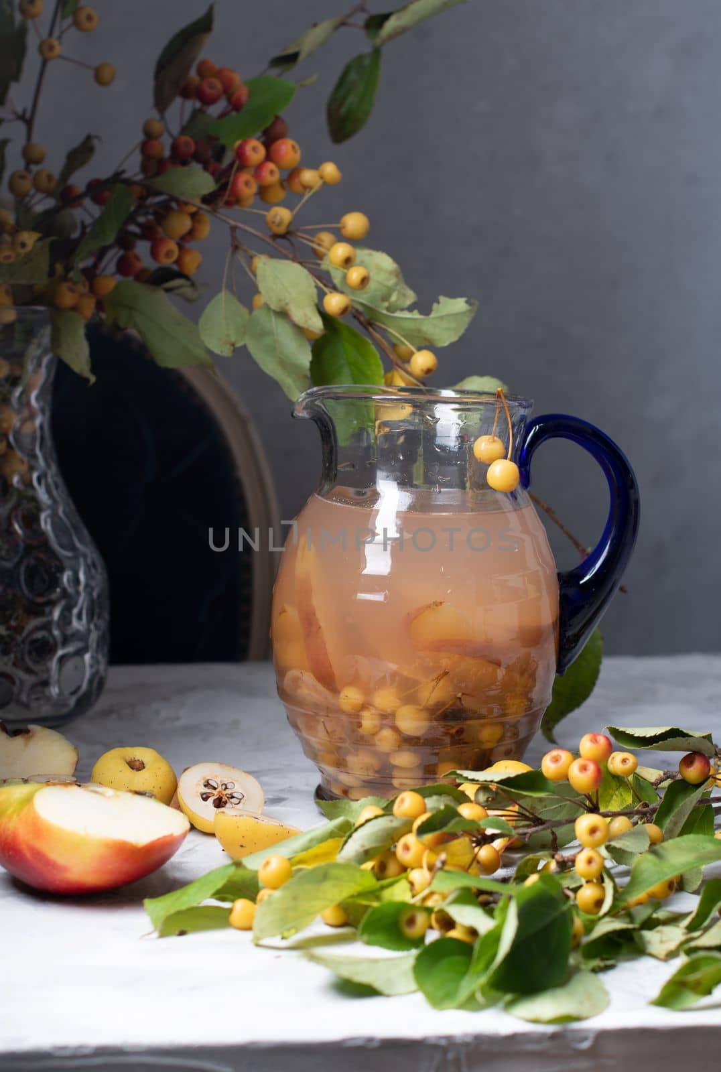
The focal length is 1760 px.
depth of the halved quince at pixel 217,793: 92 cm
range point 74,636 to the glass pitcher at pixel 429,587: 31 cm
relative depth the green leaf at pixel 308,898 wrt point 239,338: -27 cm
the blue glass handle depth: 95 cm
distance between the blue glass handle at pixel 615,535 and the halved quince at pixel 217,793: 25 cm
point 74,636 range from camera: 110 cm
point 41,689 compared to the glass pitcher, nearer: the glass pitcher
